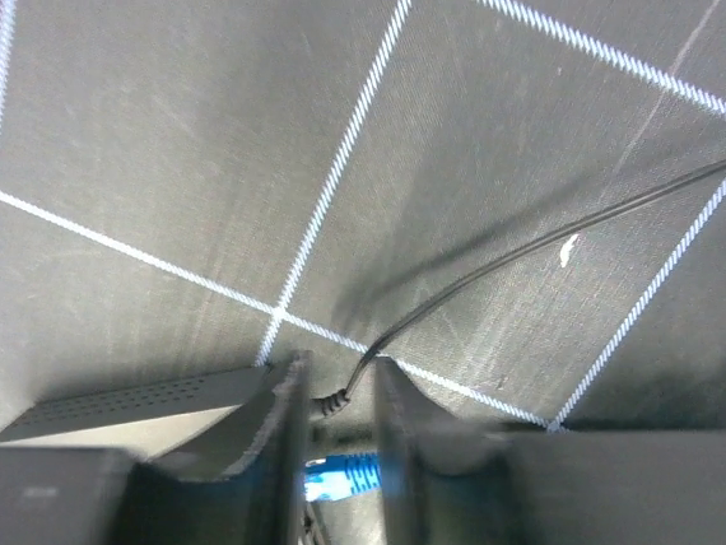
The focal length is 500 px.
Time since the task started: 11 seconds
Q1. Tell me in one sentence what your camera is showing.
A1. My dark gripper fingers are at the bottom of the view, near a black cable, a blue connector and a box with a perforated side, all on a dark grey surface marked with a grid of pale lines.

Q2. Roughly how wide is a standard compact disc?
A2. A standard compact disc is about 12 centimetres across.

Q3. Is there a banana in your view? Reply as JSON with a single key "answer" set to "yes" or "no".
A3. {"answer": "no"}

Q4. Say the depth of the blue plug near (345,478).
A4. 17.1 centimetres

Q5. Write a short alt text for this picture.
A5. A robot gripper near a black cable and a blue connector on a dark surface with pale grid lines.

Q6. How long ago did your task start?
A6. 11 seconds ago

